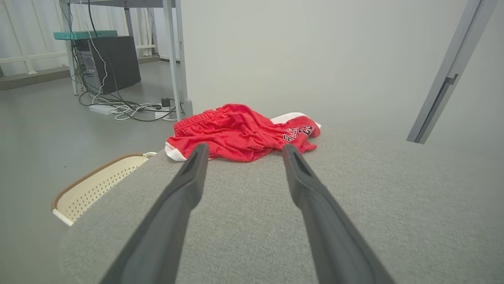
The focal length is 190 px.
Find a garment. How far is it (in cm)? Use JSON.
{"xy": [240, 132], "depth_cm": 39.9}
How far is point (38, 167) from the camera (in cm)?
87.2
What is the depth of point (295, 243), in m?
0.214
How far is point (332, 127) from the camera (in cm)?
47.9
